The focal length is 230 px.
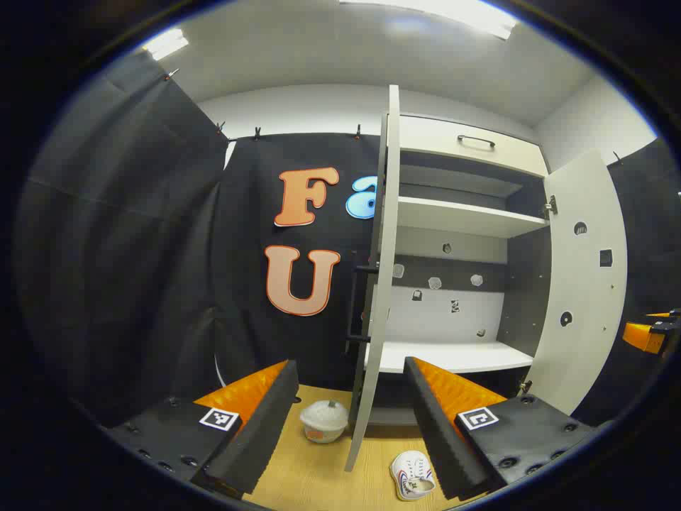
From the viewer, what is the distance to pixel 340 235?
1.006 m

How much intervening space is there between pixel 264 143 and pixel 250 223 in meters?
0.586

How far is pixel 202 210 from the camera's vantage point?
1.037m

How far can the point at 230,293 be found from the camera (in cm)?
103.2

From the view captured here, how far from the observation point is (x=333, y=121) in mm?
1272

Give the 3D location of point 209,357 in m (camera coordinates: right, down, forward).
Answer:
(-0.689, 0.595, 0.929)

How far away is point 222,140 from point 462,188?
1.419 metres

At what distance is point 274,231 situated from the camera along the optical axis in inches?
41.56

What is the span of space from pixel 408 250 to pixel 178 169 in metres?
1.181

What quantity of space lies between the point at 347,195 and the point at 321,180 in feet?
0.527

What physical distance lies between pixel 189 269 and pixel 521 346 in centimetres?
140.4

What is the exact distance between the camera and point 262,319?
3.295 feet

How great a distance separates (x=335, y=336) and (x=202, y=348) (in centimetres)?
68.9

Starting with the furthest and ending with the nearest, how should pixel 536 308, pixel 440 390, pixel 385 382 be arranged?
pixel 385 382 > pixel 536 308 > pixel 440 390

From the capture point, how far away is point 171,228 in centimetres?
84.5

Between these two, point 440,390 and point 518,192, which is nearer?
point 440,390

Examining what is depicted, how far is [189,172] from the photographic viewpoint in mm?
934

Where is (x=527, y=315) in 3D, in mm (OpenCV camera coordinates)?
(581, 212, 507)

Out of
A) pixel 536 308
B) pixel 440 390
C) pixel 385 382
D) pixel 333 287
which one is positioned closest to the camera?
pixel 440 390

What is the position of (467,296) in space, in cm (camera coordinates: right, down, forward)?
(45.0, 16.5, 70.7)

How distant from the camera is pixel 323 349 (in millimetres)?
952

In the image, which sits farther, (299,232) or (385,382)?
(299,232)

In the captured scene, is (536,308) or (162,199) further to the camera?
(162,199)
